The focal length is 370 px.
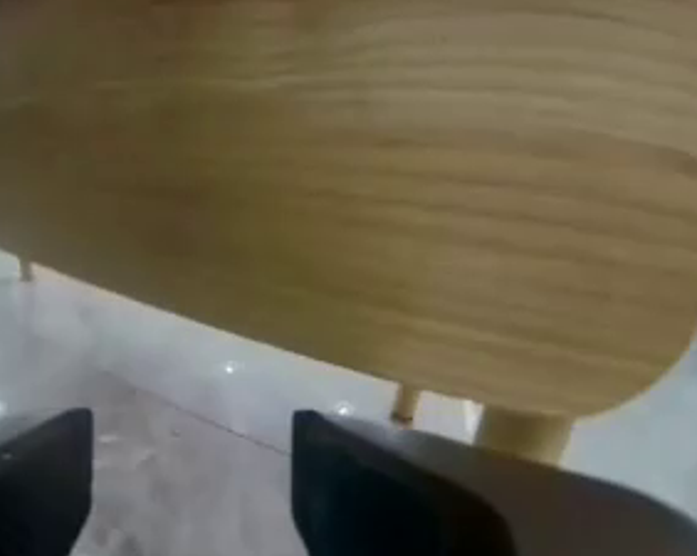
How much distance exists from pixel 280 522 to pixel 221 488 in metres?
0.075

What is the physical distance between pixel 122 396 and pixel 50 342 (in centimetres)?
19.9

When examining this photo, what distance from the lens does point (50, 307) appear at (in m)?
0.580

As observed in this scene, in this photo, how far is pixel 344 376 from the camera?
644mm

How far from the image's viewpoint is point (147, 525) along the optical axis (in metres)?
0.307

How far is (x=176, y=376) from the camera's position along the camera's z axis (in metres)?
0.524

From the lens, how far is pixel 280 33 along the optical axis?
7.7cm

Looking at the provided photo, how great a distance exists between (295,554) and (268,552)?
0.090 feet

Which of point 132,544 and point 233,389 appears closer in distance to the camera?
point 132,544

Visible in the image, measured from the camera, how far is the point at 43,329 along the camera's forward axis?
1.680 feet

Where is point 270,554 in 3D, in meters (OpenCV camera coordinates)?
(-0.053, 0.275, 0.332)

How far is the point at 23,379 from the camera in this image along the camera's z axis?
0.399 m

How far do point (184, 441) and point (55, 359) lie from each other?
0.269m

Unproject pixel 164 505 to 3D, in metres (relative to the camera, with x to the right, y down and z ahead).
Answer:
(-0.171, 0.250, 0.335)

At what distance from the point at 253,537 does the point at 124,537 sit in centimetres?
12.8

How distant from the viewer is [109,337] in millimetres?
559

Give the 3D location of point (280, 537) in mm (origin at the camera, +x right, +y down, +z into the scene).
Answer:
(-49, 268, 353)

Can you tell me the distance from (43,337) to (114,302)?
0.180 metres

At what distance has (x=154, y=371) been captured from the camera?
20.45 inches
